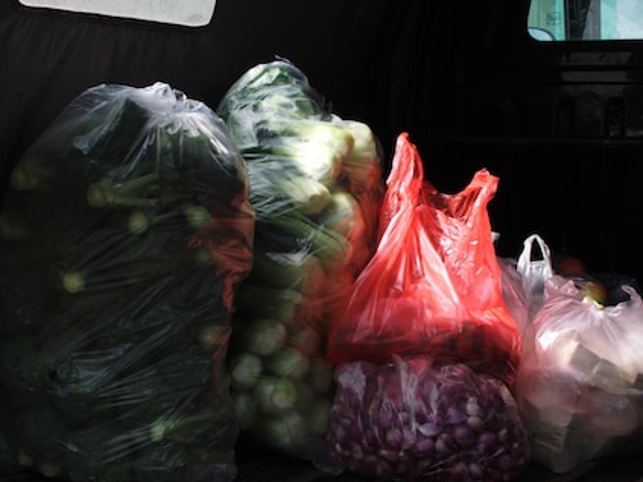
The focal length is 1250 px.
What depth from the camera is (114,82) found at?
3114mm

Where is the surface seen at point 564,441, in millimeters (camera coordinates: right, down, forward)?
(572, 472, 2940)

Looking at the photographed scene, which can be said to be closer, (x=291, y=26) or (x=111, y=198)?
(x=111, y=198)

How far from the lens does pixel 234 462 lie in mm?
2877

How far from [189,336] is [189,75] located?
0.89 meters

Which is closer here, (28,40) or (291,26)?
(28,40)

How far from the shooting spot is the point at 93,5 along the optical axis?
117 inches

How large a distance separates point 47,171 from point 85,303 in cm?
30

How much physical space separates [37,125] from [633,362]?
152 cm

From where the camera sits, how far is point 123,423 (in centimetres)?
272

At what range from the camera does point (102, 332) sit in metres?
2.70

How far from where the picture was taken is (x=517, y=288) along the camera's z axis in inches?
130

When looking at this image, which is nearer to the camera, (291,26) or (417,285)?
(417,285)

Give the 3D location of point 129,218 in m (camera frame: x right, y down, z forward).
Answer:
(-0.41, -0.05, 2.70)

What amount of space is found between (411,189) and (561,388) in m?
0.63

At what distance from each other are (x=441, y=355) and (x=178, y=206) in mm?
717

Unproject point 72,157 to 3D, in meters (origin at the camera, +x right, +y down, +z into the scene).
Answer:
(-0.54, -0.18, 2.71)

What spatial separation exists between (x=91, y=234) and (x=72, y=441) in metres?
0.45

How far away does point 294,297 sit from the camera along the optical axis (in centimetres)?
300

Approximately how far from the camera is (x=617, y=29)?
384 cm

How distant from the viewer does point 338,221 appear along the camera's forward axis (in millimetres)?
3072
